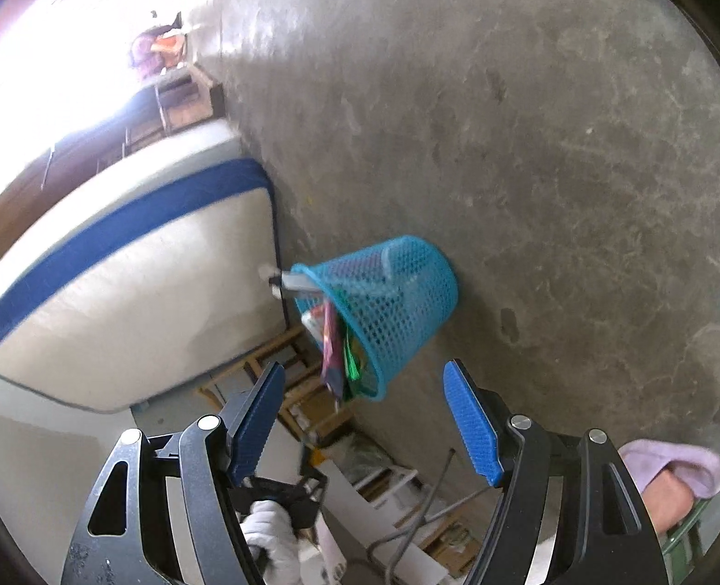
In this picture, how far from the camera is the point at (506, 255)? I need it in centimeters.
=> 38.9 centimeters
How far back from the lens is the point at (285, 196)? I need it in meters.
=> 0.997 meters
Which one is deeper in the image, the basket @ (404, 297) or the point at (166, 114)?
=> The point at (166, 114)
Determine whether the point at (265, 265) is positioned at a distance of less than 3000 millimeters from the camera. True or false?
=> True
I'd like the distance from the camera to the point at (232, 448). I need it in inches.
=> 2.7 inches
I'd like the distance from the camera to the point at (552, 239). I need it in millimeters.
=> 312 millimeters
